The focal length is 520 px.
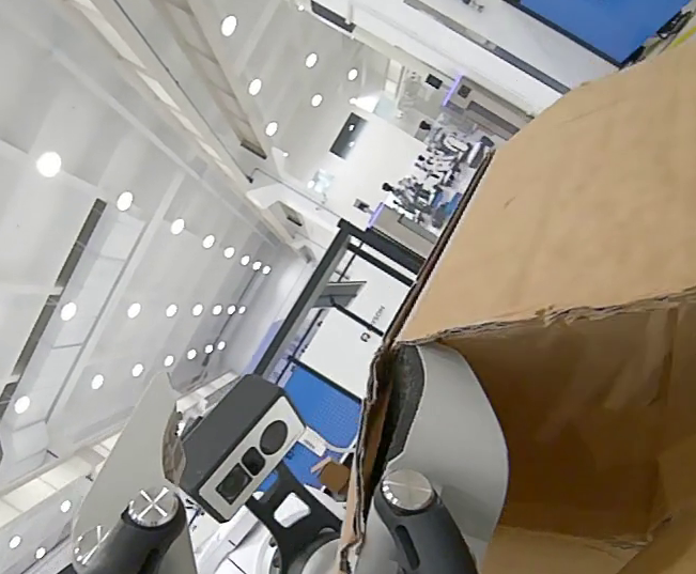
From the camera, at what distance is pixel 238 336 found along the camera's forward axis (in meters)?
6.733

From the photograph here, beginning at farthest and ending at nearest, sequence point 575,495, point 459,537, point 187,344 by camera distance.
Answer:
point 187,344 → point 575,495 → point 459,537

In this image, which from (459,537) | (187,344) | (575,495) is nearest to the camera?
(459,537)

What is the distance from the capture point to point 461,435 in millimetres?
98

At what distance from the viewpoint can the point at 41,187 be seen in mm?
4212

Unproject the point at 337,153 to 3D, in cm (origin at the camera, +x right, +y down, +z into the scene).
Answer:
(-20.5, -150.8, 617.1)

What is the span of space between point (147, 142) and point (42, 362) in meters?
2.477

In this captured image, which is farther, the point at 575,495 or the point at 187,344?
the point at 187,344

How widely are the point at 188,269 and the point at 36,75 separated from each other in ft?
9.953

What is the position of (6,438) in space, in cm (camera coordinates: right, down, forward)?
(-360.0, 155.1, 480.9)

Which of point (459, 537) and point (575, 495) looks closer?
point (459, 537)

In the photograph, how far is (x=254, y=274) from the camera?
6.802m

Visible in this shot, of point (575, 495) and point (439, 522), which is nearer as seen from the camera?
point (439, 522)

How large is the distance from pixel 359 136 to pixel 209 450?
6101 millimetres

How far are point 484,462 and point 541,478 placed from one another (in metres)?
0.108

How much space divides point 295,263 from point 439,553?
6.825 m

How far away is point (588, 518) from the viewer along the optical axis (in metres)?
0.177

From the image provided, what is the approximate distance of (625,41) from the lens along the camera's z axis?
11.494 ft

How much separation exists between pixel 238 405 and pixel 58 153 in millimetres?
4857

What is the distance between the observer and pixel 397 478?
0.287ft

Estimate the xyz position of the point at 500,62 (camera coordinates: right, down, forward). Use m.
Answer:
(0.981, -1.484, 3.733)

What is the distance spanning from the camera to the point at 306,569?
0.251 metres

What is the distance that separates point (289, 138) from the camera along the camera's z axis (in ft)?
20.501
